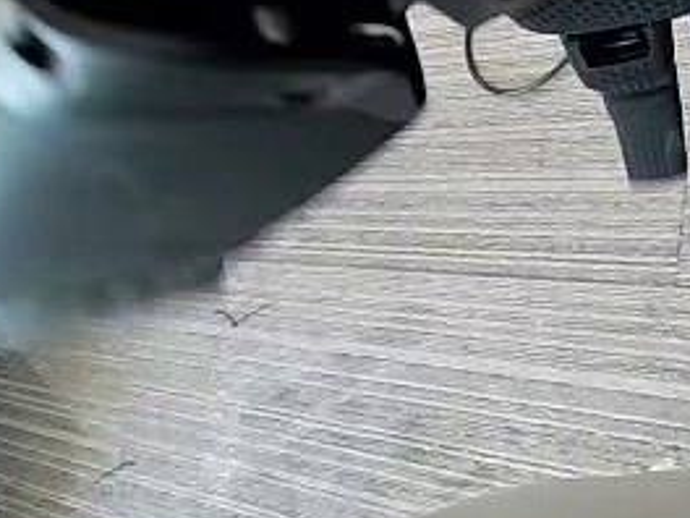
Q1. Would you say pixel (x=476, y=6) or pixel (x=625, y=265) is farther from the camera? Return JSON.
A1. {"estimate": "pixel (x=625, y=265)"}

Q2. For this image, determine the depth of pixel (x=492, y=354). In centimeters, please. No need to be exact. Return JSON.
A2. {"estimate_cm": 73}

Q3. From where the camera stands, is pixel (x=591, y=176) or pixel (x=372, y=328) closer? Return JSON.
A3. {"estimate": "pixel (x=591, y=176)"}

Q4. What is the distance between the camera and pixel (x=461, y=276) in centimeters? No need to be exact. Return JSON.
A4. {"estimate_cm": 76}

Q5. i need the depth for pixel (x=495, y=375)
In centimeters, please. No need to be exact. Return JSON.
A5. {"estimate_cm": 72}

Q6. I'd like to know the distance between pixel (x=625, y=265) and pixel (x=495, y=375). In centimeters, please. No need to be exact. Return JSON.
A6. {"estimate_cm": 16}

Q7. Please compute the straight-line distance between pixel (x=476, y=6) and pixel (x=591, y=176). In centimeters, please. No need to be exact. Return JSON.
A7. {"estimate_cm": 67}

